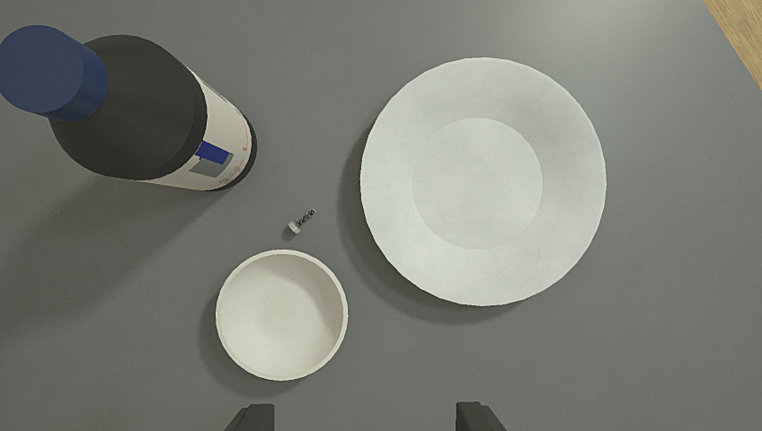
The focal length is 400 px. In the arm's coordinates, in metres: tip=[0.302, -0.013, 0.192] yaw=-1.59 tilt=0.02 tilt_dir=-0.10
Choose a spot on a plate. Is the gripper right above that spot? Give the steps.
Plate: at (482, 181)
Spot straight below the gripper: (366, 311)
Offset right in the image ≈ 0.084 m
Offset up in the image ≈ 0.097 m
Image right, in the arm's axes = (cos(yaw), sin(yaw)) = (cos(-1.59), sin(-1.59)) = (-0.019, -1.000)
Image up, in the arm's axes = (-sin(yaw), cos(yaw)) = (1.000, -0.019)
Move = offset right * image right + offset up * image up = 0.084 * (-0.019, -1.000) + 0.097 * (1.000, -0.019) = (0.095, -0.086) m
New position = tip + move = (0.302, -0.013) + (0.095, -0.086) = (0.397, -0.099) m
Length of the move = sqrt(0.095^2 + (-0.086)^2) = 0.128 m
Lined up (within 0.02 m)? 0.128 >= 0.02, so no
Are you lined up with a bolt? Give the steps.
Bolt: at (301, 221)
Spot straight below the gripper: (366, 311)
Offset right in the image ≈ -0.047 m
Offset up in the image ≈ 0.066 m
Image right, in the arm's axes = (cos(yaw), sin(yaw)) = (cos(-1.59), sin(-1.59)) = (-0.019, -1.000)
Image up, in the arm's axes = (-sin(yaw), cos(yaw)) = (1.000, -0.019)
Move = offset right * image right + offset up * image up = -0.047 * (-0.019, -1.000) + 0.066 * (1.000, -0.019) = (0.067, 0.046) m
New position = tip + move = (0.302, -0.013) + (0.067, 0.046) = (0.369, 0.033) m
Length of the move = sqrt(0.067^2 + 0.046^2) = 0.081 m
Lined up (within 0.02 m)? 0.081 >= 0.02, so no
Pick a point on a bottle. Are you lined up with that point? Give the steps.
Bottle: at (128, 109)
Spot straight below the gripper: (366, 311)
Offset right in the image ≈ -0.096 m
Offset up in the image ≈ 0.112 m
Image right, in the arm's axes = (cos(yaw), sin(yaw)) = (cos(-1.59), sin(-1.59)) = (-0.019, -1.000)
Image up, in the arm's axes = (-sin(yaw), cos(yaw)) = (1.000, -0.019)
Move = offset right * image right + offset up * image up = -0.096 * (-0.019, -1.000) + 0.112 * (1.000, -0.019) = (0.114, 0.094) m
New position = tip + move = (0.302, -0.013) + (0.114, 0.094) = (0.416, 0.081) m
Length of the move = sqrt(0.114^2 + 0.094^2) = 0.148 m
Lined up (within 0.02 m)? 0.148 >= 0.02, so no
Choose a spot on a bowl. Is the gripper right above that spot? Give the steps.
Bowl: at (281, 314)
Spot straight below the gripper: (366, 311)
Offset right in the image ≈ -0.061 m
Offset up in the image ≈ -0.001 m
Image right, in the arm's axes = (cos(yaw), sin(yaw)) = (cos(-1.59), sin(-1.59)) = (-0.019, -1.000)
Image up, in the arm's axes = (-sin(yaw), cos(yaw)) = (1.000, -0.019)
Move = offset right * image right + offset up * image up = -0.061 * (-0.019, -1.000) + (-0.001) * (1.000, -0.019) = (0.000, 0.061) m
New position = tip + move = (0.302, -0.013) + (0.000, 0.061) = (0.302, 0.048) m
Length of the move = sqrt(0.000^2 + 0.061^2) = 0.061 m
Lined up (within 0.02 m)? 0.061 >= 0.02, so no
